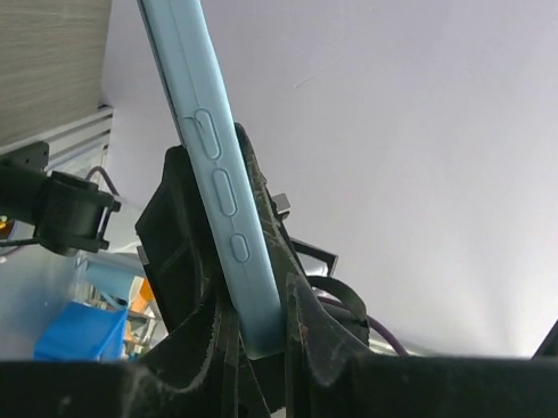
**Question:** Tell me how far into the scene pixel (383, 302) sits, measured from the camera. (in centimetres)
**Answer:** 89.5 cm or so.

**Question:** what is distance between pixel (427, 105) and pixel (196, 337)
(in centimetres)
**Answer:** Roughly 73.2 cm in a straight line.

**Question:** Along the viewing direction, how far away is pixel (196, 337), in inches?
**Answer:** Close to 3.3 in.

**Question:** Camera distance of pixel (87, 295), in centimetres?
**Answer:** Maybe 96.1 cm.

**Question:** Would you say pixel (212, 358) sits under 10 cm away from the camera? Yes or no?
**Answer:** Yes.

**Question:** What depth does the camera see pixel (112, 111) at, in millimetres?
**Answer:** I'd say 801 mm.

